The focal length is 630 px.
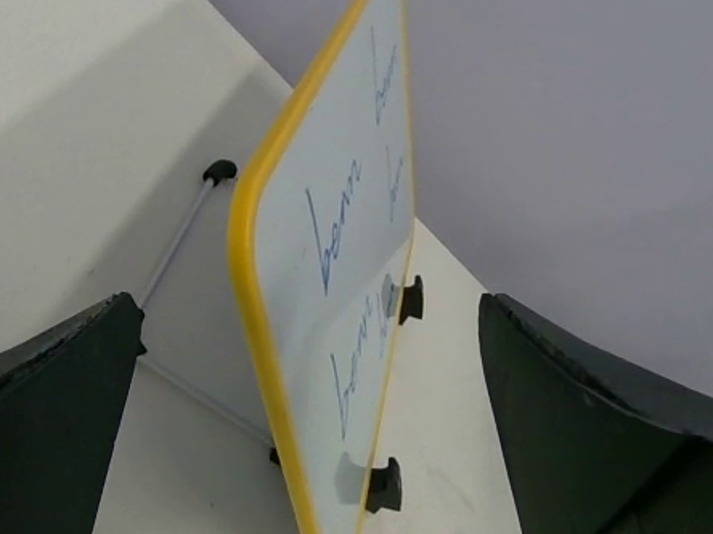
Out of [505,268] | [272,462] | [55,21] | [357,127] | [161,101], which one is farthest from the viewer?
[505,268]

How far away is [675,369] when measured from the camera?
2.216 ft

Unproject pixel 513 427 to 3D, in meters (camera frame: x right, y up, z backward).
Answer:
(0.031, -0.032, -0.127)

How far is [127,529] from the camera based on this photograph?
0.25m

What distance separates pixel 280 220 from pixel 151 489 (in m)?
0.15

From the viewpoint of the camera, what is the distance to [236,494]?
293 millimetres

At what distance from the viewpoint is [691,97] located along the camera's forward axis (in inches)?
19.82

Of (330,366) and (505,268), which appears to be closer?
(330,366)

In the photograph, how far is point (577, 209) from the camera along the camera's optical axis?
58.4 centimetres

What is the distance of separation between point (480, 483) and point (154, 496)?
25.1 cm

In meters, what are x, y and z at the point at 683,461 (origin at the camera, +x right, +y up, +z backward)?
(0.033, -0.020, -0.066)

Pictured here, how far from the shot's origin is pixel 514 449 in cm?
12.6

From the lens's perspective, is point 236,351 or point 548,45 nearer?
point 236,351

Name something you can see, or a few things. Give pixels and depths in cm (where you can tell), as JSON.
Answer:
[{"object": "thin wire stand", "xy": [177, 242]}, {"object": "whiteboard", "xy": [358, 244], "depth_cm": 28.3}]

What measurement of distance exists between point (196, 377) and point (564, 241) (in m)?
0.41

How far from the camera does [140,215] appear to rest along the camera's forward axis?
330mm

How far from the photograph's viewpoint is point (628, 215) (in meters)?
0.58

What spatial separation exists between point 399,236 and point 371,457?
0.479 ft
